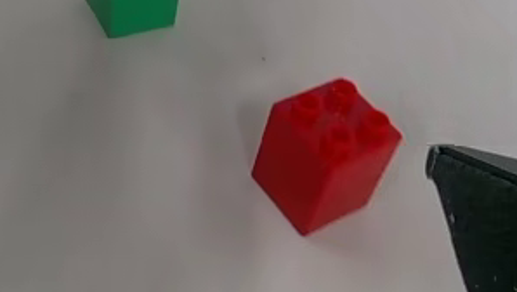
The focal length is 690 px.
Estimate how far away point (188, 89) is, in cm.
28.1
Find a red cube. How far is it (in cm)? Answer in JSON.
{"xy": [328, 145], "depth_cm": 20.8}
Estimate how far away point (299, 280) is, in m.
0.224
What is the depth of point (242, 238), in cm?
23.3
